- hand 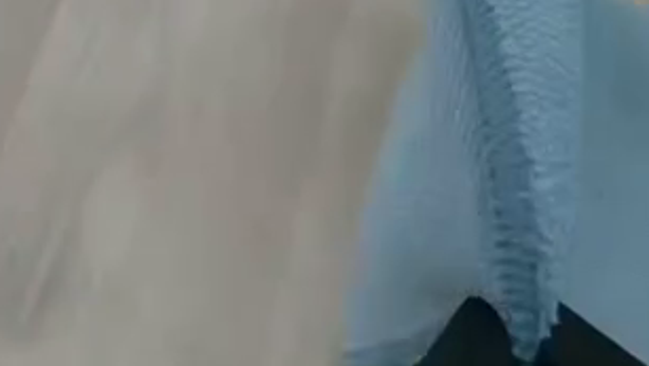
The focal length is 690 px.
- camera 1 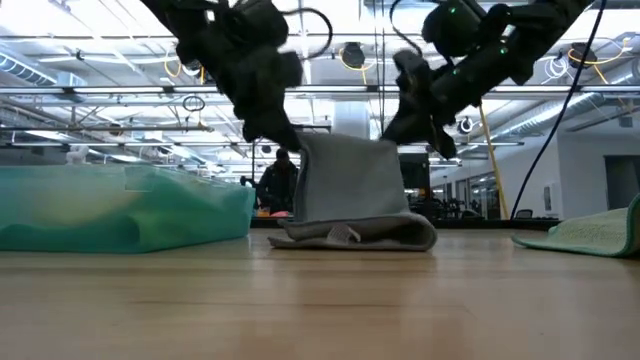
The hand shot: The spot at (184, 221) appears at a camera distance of 231 millimeters.
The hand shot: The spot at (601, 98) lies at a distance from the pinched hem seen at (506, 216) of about 176 millimeters.
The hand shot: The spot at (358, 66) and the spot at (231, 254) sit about 81 millimeters from each other.
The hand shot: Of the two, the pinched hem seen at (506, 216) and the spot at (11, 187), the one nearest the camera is the pinched hem seen at (506, 216).
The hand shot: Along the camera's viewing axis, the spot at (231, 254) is 227 millimeters out.
